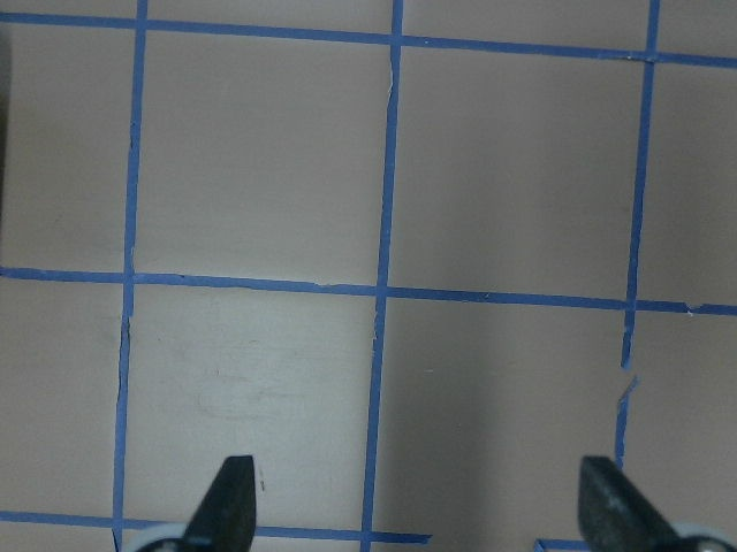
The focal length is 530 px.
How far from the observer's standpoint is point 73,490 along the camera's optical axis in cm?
50.8

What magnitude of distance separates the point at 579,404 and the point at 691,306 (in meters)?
0.143

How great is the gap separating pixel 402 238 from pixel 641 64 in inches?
11.06

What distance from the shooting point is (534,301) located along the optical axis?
0.510m

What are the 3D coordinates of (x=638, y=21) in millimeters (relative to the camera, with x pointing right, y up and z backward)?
(253, 244, -504)

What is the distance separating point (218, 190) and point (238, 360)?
16.2 cm

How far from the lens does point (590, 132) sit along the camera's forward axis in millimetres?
507

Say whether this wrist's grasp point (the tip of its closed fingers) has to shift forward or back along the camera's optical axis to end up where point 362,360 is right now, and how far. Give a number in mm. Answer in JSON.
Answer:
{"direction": "forward", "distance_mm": 349}

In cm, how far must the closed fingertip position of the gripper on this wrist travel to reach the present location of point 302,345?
35.7

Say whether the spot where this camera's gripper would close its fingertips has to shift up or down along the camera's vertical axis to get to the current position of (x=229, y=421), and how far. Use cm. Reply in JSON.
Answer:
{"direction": "down", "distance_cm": 7.9}

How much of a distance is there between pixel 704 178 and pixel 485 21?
257 millimetres

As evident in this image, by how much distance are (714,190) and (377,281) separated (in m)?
0.335

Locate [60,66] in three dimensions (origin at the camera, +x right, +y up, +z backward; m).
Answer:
(-0.290, 0.198, -0.497)

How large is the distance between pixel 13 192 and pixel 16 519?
312 mm

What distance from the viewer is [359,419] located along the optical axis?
51.1 centimetres

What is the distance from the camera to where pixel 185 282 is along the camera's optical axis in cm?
50.5

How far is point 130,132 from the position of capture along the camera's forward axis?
50.0cm

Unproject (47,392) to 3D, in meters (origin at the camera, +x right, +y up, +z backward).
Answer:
(-0.307, -0.109, -0.505)

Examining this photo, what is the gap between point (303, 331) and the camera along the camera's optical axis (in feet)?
1.666

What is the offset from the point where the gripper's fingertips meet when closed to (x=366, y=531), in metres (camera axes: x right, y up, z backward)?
(-0.017, -0.187, -0.353)

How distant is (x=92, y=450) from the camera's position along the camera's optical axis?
1.663 ft

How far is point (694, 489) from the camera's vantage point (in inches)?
20.42
